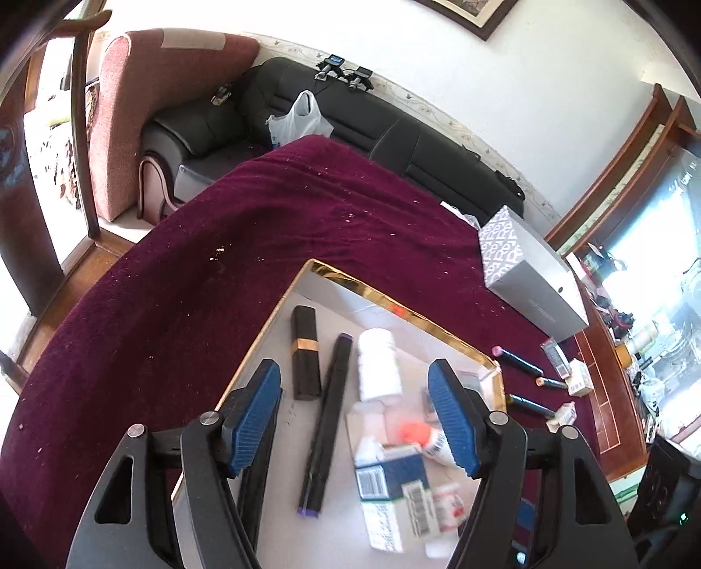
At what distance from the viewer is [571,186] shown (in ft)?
4.211

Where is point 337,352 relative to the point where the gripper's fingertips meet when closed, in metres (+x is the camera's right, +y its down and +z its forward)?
(-0.010, 0.008, 0.077)

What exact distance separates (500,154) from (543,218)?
1.909 feet

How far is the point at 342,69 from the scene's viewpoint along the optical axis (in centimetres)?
106.6

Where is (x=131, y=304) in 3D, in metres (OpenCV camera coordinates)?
(-0.159, 0.005, 0.148)

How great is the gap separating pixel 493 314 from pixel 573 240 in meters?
1.504

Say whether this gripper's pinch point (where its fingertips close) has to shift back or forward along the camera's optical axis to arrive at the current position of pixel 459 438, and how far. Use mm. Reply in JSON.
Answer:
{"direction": "back", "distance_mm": 56}

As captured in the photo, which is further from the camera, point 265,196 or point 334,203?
point 334,203

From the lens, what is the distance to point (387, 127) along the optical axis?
1151 millimetres

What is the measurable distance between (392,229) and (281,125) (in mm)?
898

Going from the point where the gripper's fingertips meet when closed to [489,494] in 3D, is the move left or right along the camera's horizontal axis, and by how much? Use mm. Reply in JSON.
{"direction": "right", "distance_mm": 33}

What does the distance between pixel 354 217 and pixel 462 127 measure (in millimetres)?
1419

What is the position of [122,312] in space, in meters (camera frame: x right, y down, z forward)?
(-0.163, 0.011, 0.140)

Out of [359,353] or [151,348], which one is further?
[359,353]

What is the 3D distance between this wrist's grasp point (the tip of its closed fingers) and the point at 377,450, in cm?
6.8

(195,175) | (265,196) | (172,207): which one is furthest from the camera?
(172,207)

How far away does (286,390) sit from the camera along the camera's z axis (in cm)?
17.9

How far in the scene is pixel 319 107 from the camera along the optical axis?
108.7 cm

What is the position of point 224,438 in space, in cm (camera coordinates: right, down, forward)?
(-3.7, 4.2, 6.6)

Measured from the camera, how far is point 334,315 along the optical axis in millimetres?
244

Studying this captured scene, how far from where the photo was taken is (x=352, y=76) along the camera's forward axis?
3.501ft

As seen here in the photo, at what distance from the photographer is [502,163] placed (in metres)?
1.353

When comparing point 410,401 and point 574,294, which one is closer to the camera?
point 410,401

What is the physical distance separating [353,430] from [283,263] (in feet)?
0.541

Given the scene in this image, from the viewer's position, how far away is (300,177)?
1.175 ft

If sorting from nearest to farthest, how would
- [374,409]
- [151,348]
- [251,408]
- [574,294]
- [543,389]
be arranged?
[251,408], [151,348], [374,409], [543,389], [574,294]

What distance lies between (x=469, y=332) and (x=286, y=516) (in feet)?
1.018
